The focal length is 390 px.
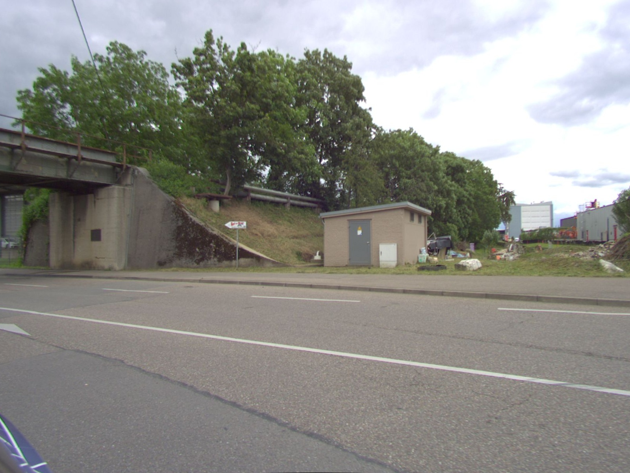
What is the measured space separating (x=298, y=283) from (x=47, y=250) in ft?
64.4

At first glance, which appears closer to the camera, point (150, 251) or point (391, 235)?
point (391, 235)

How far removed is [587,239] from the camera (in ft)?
227

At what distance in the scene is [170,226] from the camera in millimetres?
20137

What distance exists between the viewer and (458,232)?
64429 mm

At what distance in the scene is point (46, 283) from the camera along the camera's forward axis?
18.5 m

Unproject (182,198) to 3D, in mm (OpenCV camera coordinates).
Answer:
(-7194, -1990, 21352)

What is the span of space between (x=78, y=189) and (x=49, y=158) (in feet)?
16.8

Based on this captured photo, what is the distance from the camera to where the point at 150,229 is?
812 inches

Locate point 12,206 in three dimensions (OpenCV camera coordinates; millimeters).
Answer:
(-43440, -4143, 56725)

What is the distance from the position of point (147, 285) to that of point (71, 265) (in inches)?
372

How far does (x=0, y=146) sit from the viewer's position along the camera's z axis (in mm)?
16148

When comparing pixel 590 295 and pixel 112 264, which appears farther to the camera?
pixel 112 264

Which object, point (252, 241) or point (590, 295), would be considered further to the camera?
point (252, 241)

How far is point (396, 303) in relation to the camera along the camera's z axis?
9013 mm

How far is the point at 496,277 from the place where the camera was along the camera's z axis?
1201 centimetres

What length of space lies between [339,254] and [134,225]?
11.1m

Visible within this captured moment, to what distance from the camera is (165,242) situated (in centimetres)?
2007

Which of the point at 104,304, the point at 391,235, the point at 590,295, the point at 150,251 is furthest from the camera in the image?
the point at 150,251

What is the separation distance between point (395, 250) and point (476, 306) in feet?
35.2

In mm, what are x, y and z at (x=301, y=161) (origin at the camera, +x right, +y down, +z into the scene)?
(-813, -4524, 24357)

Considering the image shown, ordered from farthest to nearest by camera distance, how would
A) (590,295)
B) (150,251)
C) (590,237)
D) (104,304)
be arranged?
(590,237) > (150,251) > (104,304) > (590,295)

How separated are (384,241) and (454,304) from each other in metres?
10.9
